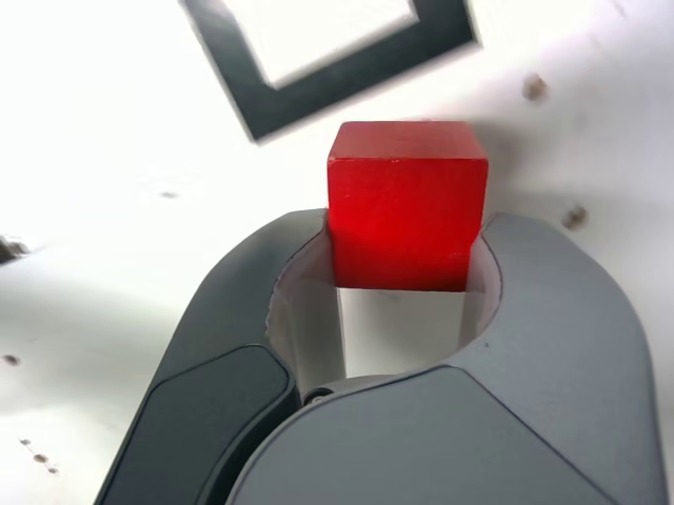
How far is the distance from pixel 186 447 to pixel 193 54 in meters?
0.16

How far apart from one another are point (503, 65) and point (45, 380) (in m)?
0.35

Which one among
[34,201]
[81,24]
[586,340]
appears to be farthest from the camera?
[34,201]

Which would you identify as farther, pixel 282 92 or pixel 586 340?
pixel 282 92

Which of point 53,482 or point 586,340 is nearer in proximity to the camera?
point 586,340

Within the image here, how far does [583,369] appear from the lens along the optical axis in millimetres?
61

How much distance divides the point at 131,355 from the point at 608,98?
28.4cm

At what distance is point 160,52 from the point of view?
0.553 feet

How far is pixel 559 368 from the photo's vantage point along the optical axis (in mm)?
61

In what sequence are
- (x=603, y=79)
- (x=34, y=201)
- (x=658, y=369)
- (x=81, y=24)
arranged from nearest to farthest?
(x=603, y=79) → (x=81, y=24) → (x=658, y=369) → (x=34, y=201)

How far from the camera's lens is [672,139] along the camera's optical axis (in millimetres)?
150

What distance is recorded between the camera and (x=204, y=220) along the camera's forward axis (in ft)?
0.67

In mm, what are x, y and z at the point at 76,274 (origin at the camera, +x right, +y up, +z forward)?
(-150, -12, 237)

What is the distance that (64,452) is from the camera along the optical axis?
0.34 meters

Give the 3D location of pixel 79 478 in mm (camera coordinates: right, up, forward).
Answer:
(-221, -196, 354)

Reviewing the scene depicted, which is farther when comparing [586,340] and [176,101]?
[176,101]

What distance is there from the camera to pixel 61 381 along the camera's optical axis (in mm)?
290

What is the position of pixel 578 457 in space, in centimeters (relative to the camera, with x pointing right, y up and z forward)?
(3.0, -2.5, 5.0)

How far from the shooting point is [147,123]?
18.5 cm

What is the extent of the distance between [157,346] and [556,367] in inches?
9.56

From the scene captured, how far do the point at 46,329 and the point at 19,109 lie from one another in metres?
0.14

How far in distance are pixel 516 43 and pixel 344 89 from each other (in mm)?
64

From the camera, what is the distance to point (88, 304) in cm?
24.7
